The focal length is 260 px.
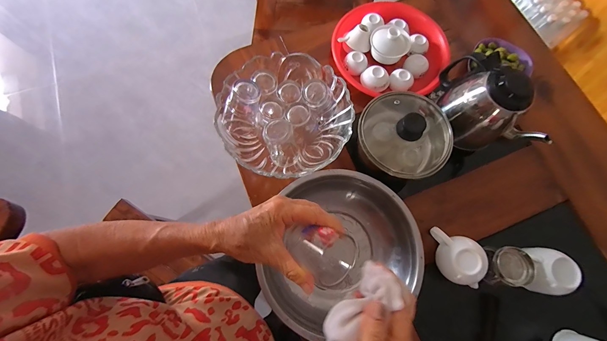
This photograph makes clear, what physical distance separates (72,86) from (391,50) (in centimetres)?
161.0

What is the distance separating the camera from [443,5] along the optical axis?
660mm

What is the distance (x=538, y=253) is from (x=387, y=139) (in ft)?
1.054

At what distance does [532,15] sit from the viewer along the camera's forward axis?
1.177m

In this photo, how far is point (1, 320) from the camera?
200mm

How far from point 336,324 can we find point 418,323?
1.036ft

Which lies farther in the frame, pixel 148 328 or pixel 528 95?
pixel 528 95

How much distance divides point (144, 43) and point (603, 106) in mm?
2277

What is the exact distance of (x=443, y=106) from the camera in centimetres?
52.0

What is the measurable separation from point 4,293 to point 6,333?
34mm

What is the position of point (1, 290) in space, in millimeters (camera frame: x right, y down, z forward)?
(-244, 97, 214)

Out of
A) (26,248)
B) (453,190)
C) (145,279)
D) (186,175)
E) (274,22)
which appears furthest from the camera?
(186,175)

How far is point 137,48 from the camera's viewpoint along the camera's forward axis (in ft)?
4.730

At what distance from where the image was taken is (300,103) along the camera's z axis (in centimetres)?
43.4

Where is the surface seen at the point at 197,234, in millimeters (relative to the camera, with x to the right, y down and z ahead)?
(-110, 67, 277)

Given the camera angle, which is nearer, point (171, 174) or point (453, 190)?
point (453, 190)

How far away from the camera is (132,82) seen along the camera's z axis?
1391 millimetres

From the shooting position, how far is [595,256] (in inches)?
20.00

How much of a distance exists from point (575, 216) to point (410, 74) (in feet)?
1.412

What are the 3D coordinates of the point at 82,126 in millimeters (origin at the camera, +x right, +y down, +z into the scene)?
(-1124, -225, 1346)

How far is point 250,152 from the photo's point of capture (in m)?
0.489

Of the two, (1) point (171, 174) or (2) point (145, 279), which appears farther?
(1) point (171, 174)

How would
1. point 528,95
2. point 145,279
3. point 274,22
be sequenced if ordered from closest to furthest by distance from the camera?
point 145,279
point 528,95
point 274,22
